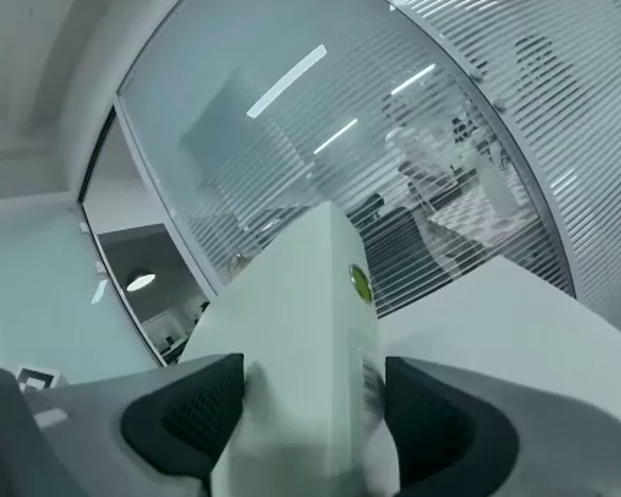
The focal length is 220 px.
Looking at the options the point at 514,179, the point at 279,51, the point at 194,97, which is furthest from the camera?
the point at 194,97

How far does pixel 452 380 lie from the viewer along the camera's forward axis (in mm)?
50

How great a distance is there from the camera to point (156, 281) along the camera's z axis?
297.6 cm

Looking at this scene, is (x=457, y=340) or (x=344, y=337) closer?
(x=344, y=337)

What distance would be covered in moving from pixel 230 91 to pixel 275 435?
2.709 feet

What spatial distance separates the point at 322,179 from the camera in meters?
0.577

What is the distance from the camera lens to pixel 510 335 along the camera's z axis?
0.238 m

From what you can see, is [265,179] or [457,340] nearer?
[457,340]

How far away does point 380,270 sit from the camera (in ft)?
1.885

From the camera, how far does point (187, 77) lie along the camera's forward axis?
25.25 inches

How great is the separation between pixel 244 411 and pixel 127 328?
1578 mm

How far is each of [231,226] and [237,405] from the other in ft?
2.224

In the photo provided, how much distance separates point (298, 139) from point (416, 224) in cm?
39.3

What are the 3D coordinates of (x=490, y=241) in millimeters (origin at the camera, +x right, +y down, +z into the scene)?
(461, -19, 465)

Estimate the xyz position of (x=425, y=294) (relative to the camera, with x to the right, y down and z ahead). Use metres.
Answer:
(0.312, 0.123, 0.544)

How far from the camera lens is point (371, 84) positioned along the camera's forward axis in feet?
1.554

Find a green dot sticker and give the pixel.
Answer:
(360,279)

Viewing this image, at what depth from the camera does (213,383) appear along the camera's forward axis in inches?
2.53
